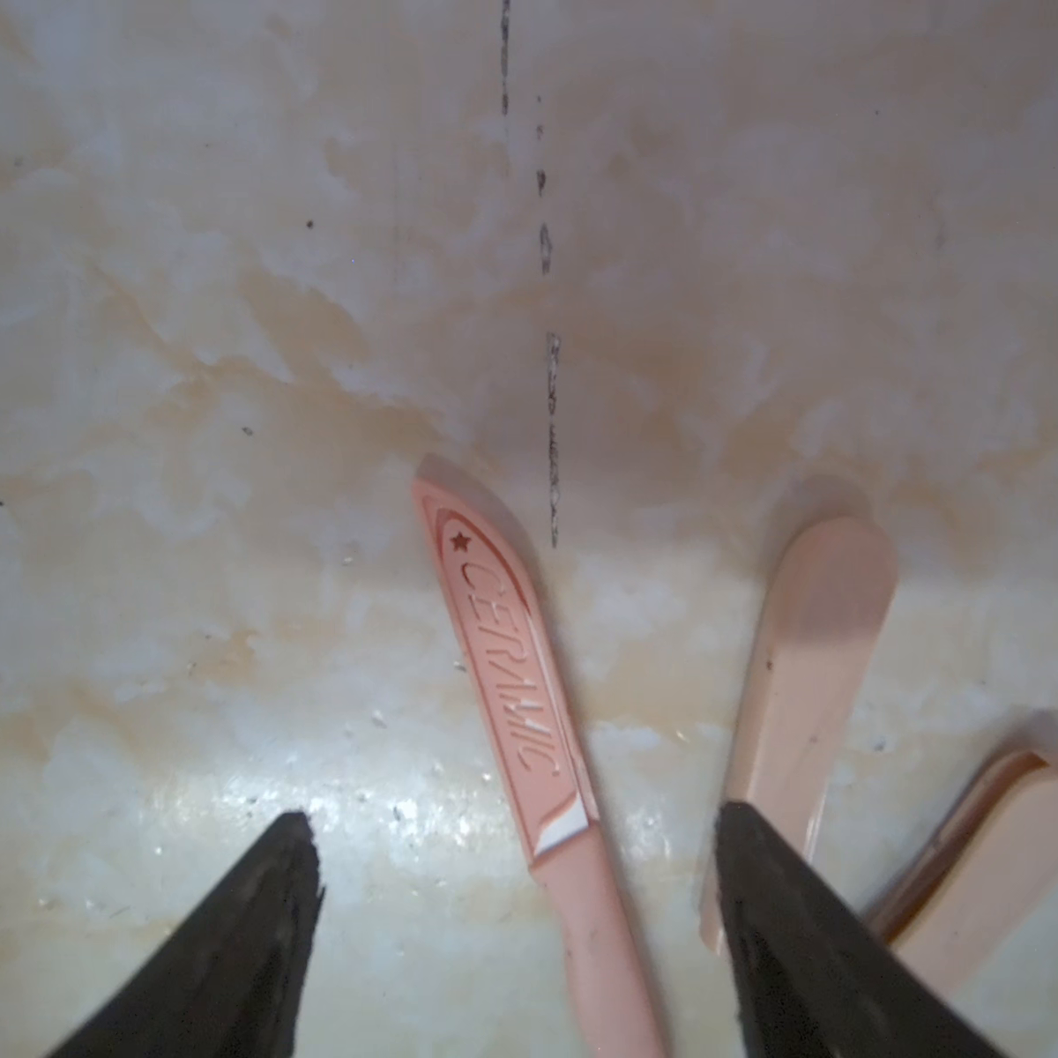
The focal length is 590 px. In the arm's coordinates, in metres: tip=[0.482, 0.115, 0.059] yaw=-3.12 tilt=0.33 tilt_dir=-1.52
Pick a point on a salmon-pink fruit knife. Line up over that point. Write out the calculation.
Salmon-pink fruit knife: pixel (488, 592)
Where the gripper would land: (508, 729)
Gap right in the image ≈ -0.005 m
Gap up in the image ≈ 0.030 m
Image right, in the arm's axes = (cos(yaw), sin(yaw)) = (cos(-3.12), sin(-3.12)) = (-1.000, -0.022)
Image up, in the arm's axes = (-sin(yaw), cos(yaw)) = (0.022, -1.000)
Move = gap right * image right + gap up * image up = -0.005 * (-1.000, -0.022) + 0.030 * (0.022, -1.000) = (0.006, -0.030) m
New position = tip + move = (0.482, 0.115) + (0.006, -0.030) = (0.488, 0.085) m
Distance to move = sqrt(0.006^2 + (-0.030)^2) = 0.031 m
Already lined up (within 0.02 m)? 0.031 >= 0.02, so no
